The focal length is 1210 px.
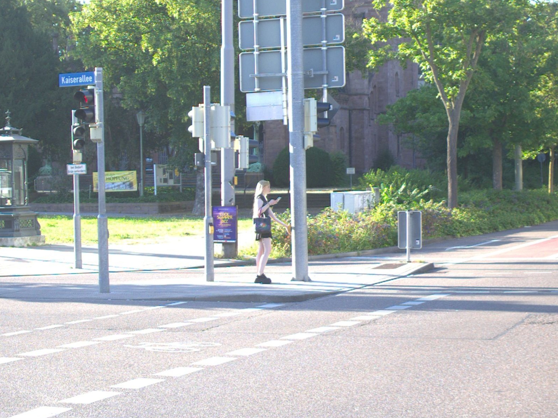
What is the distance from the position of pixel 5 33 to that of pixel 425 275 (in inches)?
1838

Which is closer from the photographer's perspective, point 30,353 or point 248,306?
point 30,353

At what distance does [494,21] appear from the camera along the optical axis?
4002cm

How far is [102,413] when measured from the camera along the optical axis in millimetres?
8249

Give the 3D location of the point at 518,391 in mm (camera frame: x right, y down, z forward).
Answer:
(1798, 1362, 9089)

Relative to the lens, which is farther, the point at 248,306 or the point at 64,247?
the point at 64,247

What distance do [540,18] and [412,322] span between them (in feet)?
101

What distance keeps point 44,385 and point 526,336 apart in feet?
17.8

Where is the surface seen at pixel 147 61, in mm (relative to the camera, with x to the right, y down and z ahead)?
(-5942, -6624, 54457)

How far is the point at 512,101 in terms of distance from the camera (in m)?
50.8

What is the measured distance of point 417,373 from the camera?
10.2m

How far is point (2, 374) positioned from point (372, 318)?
19.0 ft

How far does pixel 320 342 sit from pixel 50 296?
24.3 ft

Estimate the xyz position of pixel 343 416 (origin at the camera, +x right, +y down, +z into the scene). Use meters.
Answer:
(0.43, 1.38, 8.07)

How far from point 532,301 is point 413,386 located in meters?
7.77

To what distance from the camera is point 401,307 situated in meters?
16.3

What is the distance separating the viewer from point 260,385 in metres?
9.53

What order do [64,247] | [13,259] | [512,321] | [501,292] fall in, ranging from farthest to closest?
1. [64,247]
2. [13,259]
3. [501,292]
4. [512,321]

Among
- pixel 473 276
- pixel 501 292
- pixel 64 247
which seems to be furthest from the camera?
pixel 64 247

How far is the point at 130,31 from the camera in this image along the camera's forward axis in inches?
2071

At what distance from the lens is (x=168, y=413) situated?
831 cm

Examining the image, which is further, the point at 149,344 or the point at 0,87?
the point at 0,87

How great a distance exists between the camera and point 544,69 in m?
50.2
